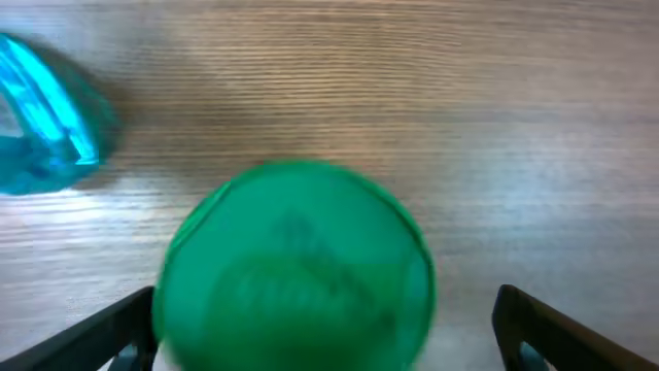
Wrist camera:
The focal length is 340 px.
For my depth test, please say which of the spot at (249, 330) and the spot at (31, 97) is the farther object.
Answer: the spot at (31, 97)
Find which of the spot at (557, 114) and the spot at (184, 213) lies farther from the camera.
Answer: The spot at (557, 114) is further.
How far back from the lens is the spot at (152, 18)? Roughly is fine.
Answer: It's about 15 cm away.
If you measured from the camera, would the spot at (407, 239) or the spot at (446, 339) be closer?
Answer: The spot at (407, 239) is nearer the lens.
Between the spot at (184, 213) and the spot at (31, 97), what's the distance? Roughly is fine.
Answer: Looks like 7 cm.
